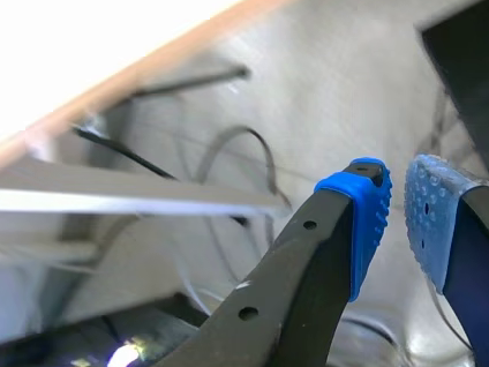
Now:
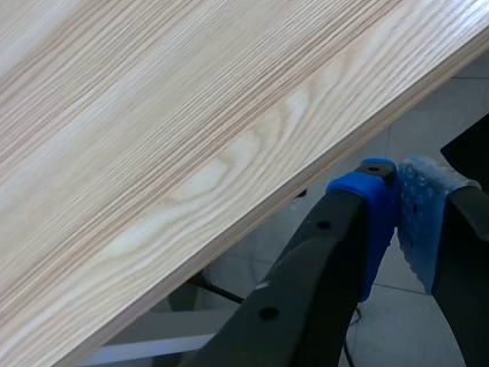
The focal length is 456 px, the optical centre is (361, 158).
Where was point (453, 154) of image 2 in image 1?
[435, 39]
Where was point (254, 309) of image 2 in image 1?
on the gripper
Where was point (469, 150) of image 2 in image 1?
[449, 35]
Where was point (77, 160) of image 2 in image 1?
out of view
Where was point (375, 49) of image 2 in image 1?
out of view
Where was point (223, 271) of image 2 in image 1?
[146, 146]
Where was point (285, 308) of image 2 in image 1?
on the gripper
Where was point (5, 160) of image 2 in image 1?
out of view
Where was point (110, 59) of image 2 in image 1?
out of view
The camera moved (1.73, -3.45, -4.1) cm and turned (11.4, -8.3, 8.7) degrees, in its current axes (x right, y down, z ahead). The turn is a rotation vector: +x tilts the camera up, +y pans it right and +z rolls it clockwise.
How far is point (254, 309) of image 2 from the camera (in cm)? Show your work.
In image 1: it moves with the camera, so can't triangulate
Depth by eye ≈ 6.7 cm
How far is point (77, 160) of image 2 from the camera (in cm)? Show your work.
In image 1: out of view, so can't triangulate
Depth by eye ≈ 26.2 cm
